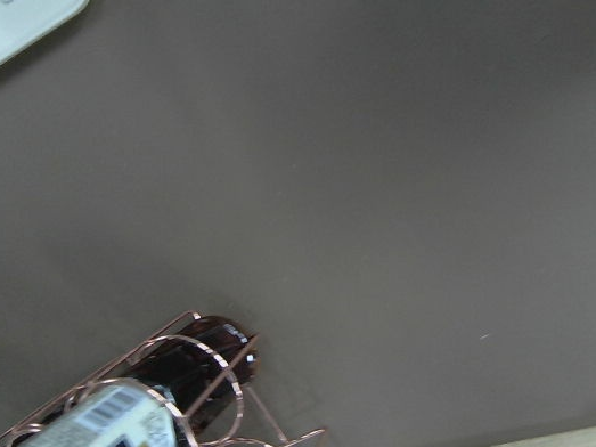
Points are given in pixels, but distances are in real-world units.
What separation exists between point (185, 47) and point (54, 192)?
0.532ft

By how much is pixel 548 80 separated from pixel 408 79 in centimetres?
8.4

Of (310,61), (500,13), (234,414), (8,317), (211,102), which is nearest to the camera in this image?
(500,13)

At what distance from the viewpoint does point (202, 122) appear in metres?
0.374

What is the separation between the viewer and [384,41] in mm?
327

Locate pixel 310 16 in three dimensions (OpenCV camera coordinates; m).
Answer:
(0.008, -0.132, 0.334)

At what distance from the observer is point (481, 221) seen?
0.347 metres

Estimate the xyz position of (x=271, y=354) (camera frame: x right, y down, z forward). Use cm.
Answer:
(-2.1, 10.4, 42.0)

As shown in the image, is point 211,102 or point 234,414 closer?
point 211,102

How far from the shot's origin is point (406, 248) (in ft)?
1.200

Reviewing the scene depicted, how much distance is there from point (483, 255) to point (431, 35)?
0.487ft

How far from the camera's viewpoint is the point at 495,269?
35.5 cm

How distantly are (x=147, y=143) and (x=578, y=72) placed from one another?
291 millimetres

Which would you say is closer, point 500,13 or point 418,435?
point 500,13

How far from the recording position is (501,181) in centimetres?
33.6

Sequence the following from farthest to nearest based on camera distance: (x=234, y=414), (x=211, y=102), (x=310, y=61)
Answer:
(x=234, y=414)
(x=211, y=102)
(x=310, y=61)

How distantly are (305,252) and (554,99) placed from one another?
0.192 m

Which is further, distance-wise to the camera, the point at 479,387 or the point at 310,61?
the point at 479,387

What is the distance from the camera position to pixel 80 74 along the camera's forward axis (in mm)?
386

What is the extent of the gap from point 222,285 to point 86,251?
0.387 ft

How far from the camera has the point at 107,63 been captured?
37.8 cm

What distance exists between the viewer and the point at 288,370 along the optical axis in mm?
421

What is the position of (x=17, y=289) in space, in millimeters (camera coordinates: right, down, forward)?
(-241, 56, 463)
